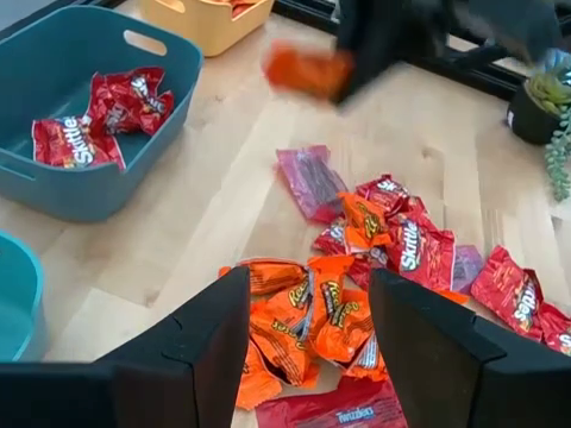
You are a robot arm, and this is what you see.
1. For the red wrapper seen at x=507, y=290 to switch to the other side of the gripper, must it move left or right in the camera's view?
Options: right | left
left
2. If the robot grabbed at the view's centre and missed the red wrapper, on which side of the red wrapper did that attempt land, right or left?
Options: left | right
left
